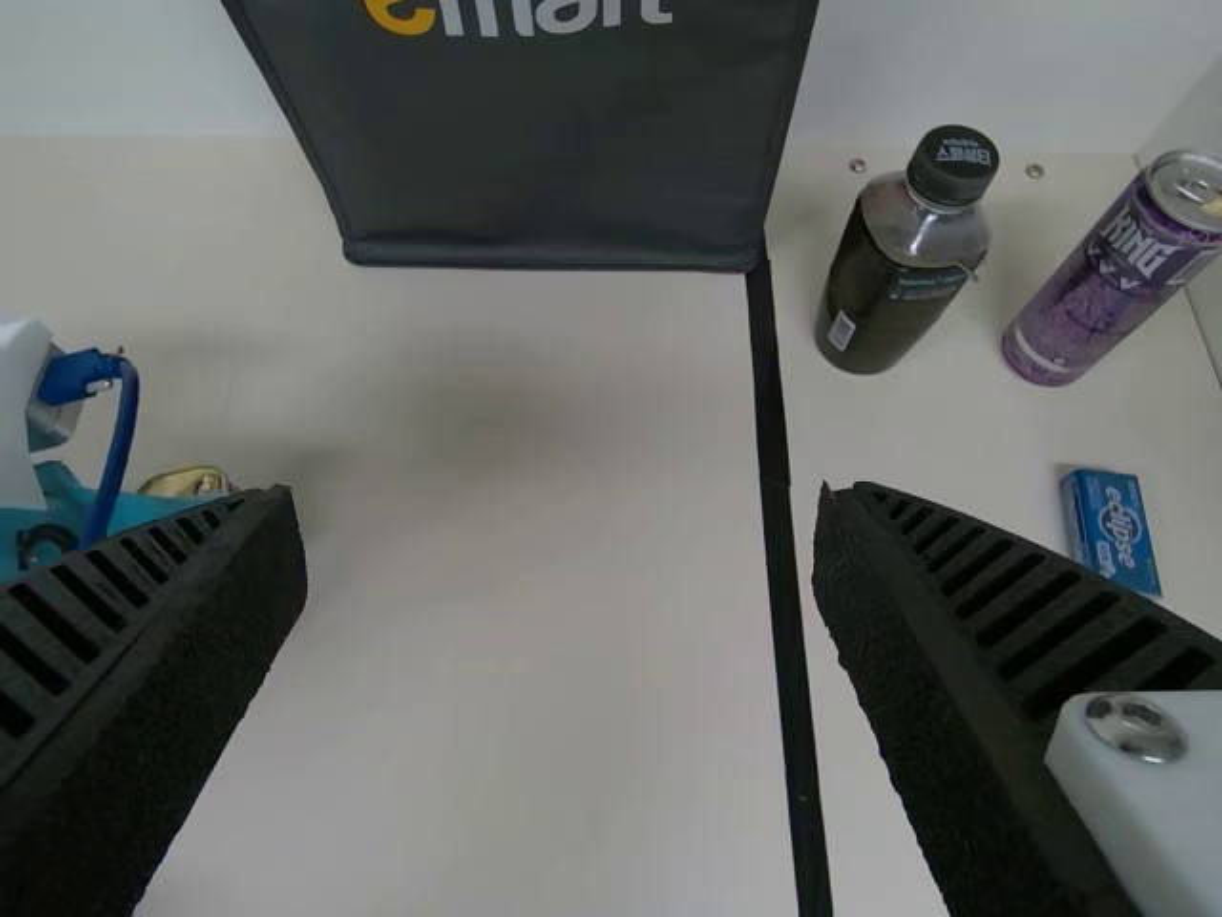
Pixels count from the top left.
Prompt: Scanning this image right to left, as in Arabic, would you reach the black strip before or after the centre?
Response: before

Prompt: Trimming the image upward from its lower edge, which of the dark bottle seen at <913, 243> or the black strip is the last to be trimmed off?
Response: the dark bottle

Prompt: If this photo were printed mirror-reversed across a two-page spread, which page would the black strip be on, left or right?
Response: left

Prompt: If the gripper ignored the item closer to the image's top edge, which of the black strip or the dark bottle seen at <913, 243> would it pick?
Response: the black strip

